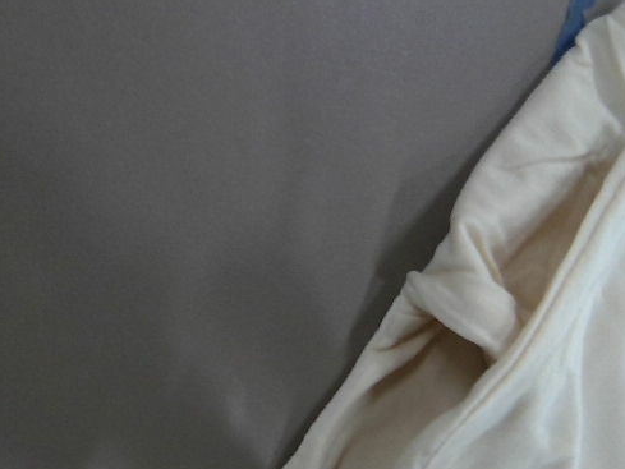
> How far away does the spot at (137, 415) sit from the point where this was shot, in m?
Looks like 0.143 m.
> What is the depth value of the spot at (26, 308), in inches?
Around 5.2 in.
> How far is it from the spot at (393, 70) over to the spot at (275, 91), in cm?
Roughly 3.5 cm in a straight line.
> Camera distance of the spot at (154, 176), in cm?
Looks like 14.2 cm.
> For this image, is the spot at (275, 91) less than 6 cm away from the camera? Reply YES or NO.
NO
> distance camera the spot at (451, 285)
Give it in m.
0.148 m, roughly.
